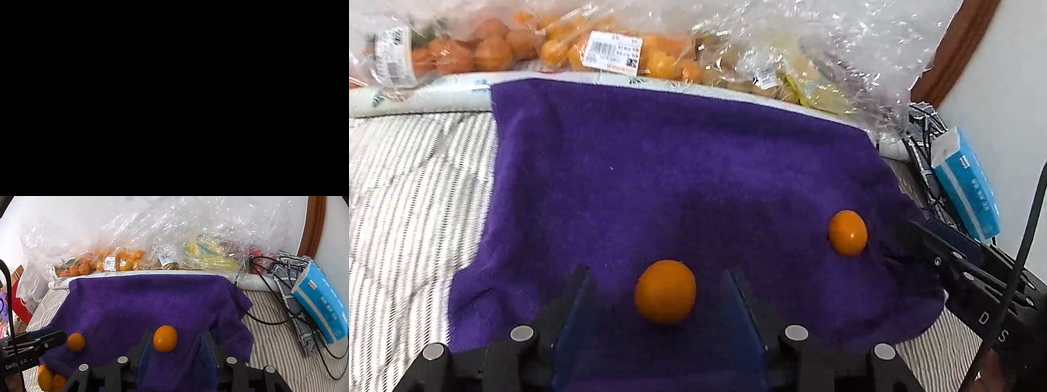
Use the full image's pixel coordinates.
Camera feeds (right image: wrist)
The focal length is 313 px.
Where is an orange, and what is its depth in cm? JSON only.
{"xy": [664, 291], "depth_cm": 14.9}
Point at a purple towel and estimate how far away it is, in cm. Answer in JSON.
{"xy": [663, 172], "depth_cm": 22.7}
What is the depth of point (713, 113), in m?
0.247
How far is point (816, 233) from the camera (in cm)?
22.5
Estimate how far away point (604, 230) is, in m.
0.190
